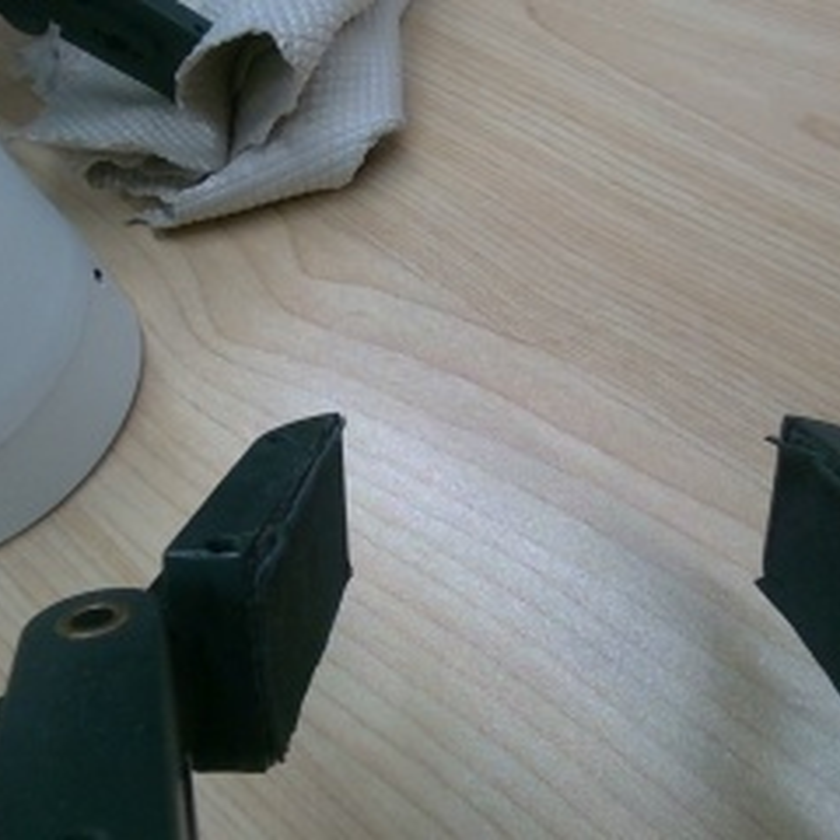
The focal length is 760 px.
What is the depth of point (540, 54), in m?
0.21
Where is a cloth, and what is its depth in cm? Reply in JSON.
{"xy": [278, 117], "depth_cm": 18.4}
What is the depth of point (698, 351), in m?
0.16
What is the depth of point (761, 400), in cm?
14.9
